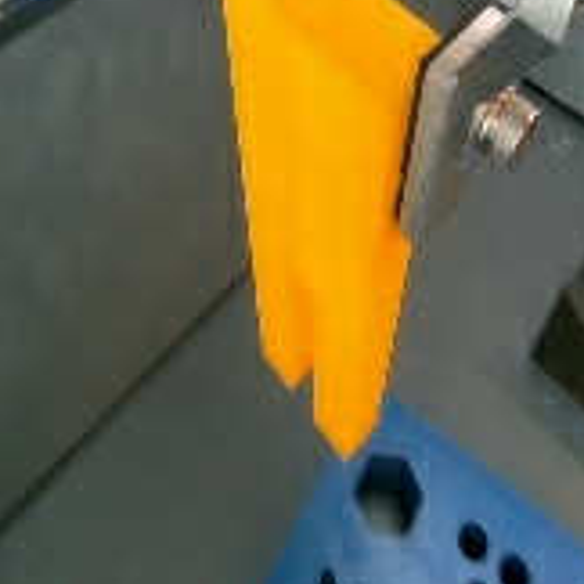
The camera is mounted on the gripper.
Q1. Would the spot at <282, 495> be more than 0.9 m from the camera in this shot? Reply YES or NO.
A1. NO

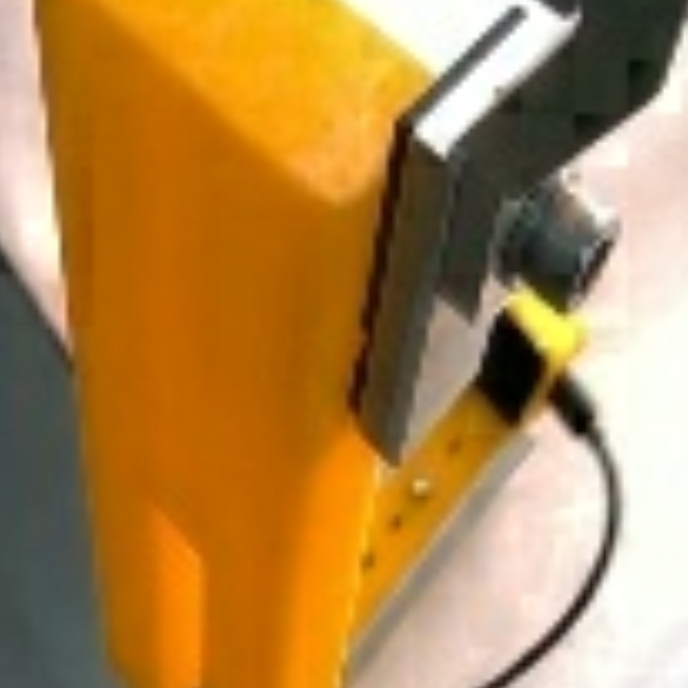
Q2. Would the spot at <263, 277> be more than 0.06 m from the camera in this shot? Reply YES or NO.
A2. YES

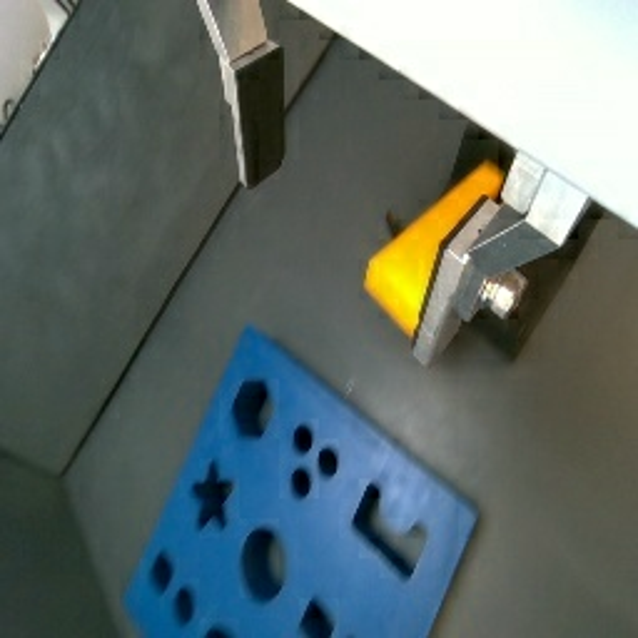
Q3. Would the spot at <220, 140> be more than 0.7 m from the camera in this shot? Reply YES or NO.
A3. NO

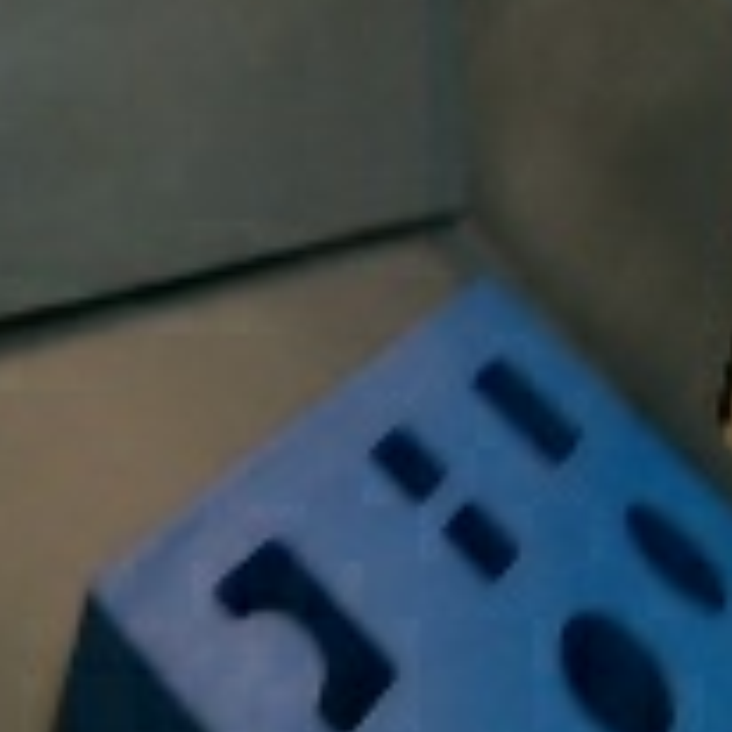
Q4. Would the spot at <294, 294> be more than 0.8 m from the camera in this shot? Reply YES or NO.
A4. NO

